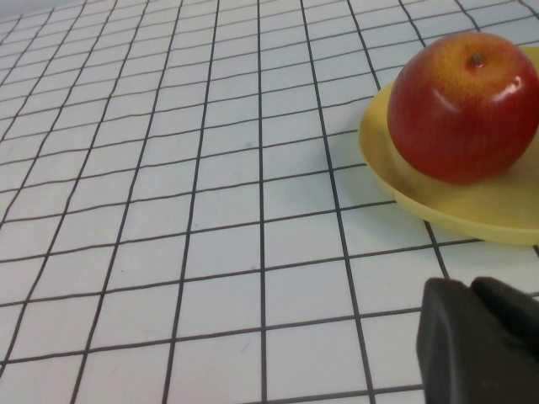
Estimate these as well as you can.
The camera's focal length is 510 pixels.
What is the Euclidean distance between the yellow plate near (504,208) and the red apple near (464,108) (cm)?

6.7 cm

